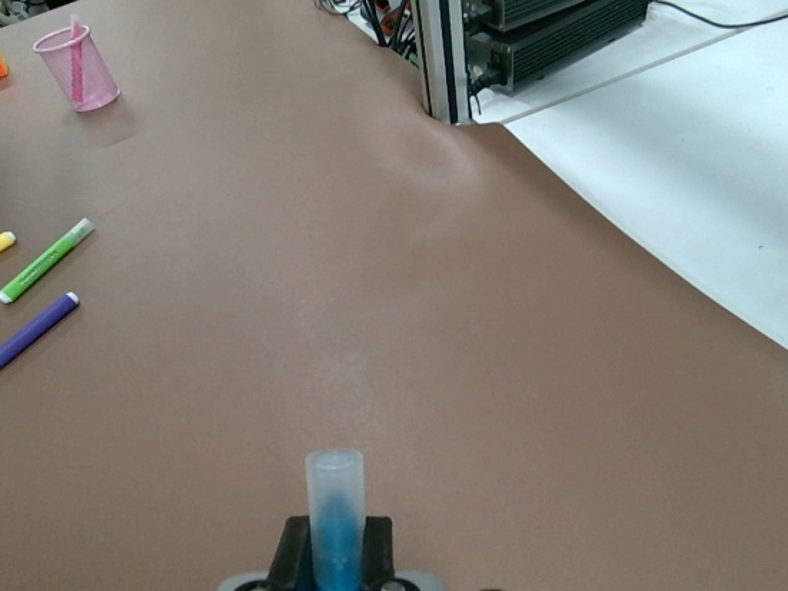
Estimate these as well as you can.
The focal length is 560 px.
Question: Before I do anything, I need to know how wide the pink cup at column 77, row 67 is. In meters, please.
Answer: approximately 0.08 m

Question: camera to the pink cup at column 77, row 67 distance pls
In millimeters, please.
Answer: approximately 849 mm

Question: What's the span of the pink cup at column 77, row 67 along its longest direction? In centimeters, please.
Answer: approximately 13 cm

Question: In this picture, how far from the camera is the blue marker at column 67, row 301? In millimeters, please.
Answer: approximately 551 mm

